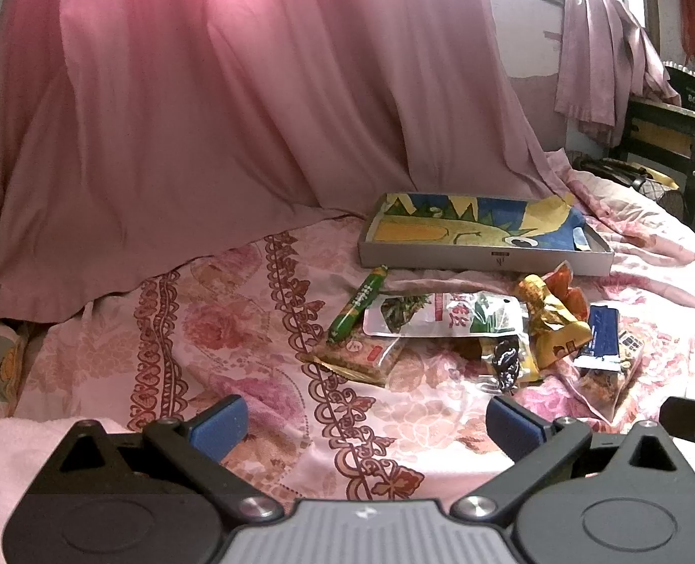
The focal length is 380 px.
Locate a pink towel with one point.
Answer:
[13,462]

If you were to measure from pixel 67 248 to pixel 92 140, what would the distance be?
0.169m

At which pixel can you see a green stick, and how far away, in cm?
(358, 305), 37.6 cm

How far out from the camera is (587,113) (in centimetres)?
77.7

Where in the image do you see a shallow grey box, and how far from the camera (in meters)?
[481,261], 0.457 meters

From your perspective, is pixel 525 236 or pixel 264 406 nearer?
pixel 264 406

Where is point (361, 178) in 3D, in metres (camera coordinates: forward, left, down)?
(0.703, -0.026, -0.199)

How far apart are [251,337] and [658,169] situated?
1114mm

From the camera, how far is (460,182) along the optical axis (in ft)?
2.483

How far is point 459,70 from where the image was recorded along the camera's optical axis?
665 mm

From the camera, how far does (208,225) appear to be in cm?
57.9

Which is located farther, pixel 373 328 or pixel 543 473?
pixel 373 328

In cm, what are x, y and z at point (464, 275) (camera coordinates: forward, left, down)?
(46.1, -14.9, -0.9)

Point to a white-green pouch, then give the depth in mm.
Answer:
(446, 314), 354 mm

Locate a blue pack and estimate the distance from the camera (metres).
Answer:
[604,332], 0.323 metres

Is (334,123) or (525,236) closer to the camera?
(525,236)

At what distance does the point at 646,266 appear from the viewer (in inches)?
18.04

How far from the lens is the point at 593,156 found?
925 mm

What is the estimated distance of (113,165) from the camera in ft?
1.628

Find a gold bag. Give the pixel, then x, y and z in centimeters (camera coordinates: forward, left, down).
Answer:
(554, 319), at (33.1, -20.5, 3.5)

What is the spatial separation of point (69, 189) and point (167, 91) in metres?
0.229

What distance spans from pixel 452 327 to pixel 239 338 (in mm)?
217

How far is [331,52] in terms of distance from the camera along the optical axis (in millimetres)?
587
